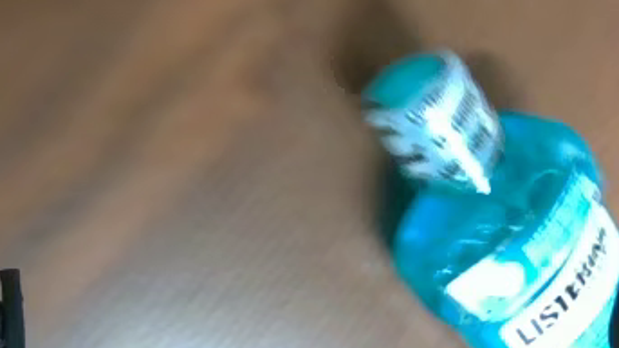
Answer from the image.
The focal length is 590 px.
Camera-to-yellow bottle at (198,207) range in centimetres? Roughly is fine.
Not in the image.
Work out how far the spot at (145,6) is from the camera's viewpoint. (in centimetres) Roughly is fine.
Around 16 cm.
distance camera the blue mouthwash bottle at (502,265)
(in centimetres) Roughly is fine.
Around 19 cm.
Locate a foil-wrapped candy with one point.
Can't see any foil-wrapped candy.
